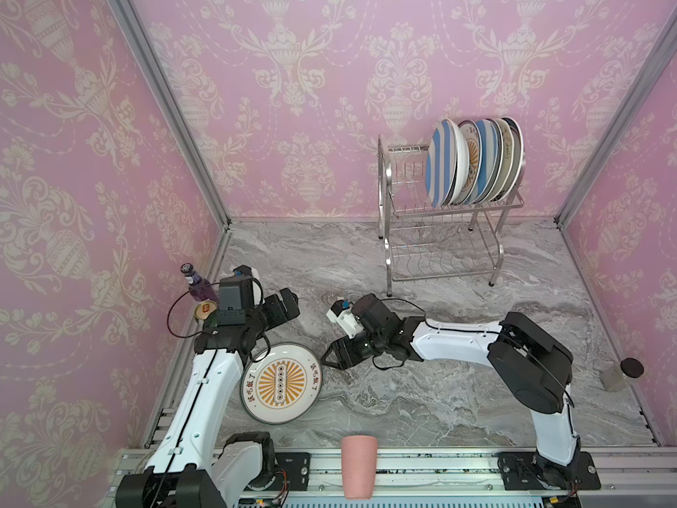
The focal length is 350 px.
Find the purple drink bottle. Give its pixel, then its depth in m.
(200, 288), 0.895 m
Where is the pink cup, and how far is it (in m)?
(359, 452), 0.727 m
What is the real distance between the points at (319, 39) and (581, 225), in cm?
97.8
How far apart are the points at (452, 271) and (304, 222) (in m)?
0.538
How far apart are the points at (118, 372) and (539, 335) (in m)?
0.846
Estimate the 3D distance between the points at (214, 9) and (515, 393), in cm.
97.7
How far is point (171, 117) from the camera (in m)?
0.940
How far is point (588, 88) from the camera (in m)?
0.913
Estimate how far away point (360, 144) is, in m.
1.041
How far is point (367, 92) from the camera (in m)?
0.927
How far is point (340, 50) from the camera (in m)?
0.845
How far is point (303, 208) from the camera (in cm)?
124.3
